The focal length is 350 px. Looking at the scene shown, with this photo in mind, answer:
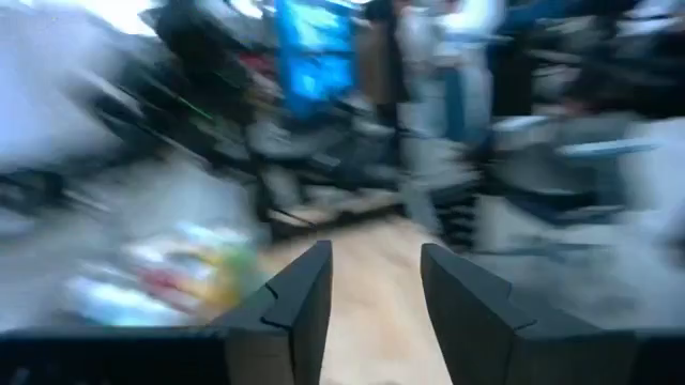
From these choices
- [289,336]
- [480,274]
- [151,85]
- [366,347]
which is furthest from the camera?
[366,347]

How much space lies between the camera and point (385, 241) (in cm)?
74.9

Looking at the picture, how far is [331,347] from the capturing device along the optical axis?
518 mm

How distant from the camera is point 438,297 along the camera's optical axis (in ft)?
0.297

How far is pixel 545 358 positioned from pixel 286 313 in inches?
1.65

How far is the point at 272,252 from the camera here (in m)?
0.776

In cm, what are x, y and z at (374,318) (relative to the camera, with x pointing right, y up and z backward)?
(4.5, -19.7, -55.5)

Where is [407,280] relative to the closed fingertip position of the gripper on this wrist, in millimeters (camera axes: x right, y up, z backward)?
(101, -135, -514)

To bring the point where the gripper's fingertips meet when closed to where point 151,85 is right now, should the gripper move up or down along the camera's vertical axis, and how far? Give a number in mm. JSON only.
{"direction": "up", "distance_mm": 138}

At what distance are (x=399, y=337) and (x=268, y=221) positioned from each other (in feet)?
1.511

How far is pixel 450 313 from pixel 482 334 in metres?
0.015

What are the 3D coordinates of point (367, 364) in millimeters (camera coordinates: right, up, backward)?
(31, -236, -481)

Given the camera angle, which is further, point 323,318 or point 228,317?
point 323,318

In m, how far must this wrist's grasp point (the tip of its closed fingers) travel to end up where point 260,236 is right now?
0.769

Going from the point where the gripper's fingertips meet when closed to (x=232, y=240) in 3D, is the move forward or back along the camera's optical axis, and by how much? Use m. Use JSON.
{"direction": "forward", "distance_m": 0.490}

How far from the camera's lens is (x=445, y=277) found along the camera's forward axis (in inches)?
3.34

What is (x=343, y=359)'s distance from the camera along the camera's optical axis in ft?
1.618

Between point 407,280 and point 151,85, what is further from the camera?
point 407,280

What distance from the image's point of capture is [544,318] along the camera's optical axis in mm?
61

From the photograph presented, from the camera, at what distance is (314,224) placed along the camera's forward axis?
862 millimetres

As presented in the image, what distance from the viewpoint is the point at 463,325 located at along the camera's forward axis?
76 mm

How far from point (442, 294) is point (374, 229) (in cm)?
71.4

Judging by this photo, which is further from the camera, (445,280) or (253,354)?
(445,280)

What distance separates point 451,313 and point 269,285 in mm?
43

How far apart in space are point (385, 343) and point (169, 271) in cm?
35.3

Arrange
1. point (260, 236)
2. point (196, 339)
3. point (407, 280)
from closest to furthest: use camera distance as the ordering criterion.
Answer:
point (196, 339) → point (407, 280) → point (260, 236)

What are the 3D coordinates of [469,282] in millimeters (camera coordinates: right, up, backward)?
(28, -20, -77)
